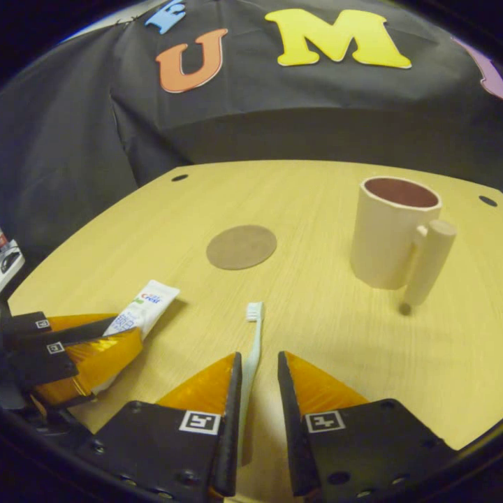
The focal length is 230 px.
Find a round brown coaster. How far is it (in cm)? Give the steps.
Location: (242, 245)
Opposite edges: (207, 256), (275, 239)
Size in pixels = √((275 − 207)² + (256 − 239)²) = 70 px
Real size ≈ 9.1 cm
Depth = focal length × real size / size in pixels = 230 × 9.1 / 70 = 29.9 cm
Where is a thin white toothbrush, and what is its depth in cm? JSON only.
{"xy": [255, 308], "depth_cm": 20.1}
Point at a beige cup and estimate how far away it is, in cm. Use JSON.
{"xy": [404, 239], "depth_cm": 15.2}
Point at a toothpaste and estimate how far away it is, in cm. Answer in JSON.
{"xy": [149, 304], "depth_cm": 18.6}
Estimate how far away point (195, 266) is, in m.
0.27
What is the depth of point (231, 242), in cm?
29.9
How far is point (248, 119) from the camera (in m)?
0.54
